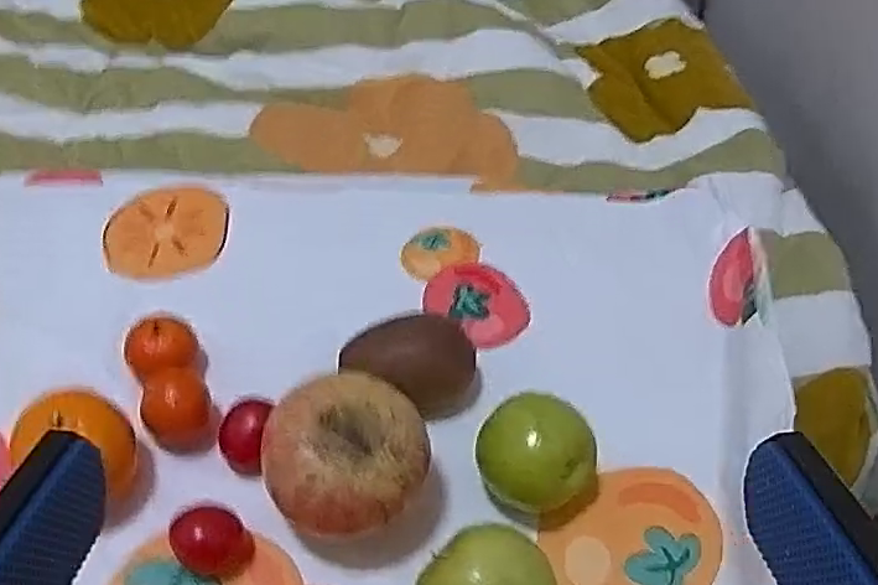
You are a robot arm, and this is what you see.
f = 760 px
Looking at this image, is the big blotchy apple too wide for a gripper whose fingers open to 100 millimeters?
No

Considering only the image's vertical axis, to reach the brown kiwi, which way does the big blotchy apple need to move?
up

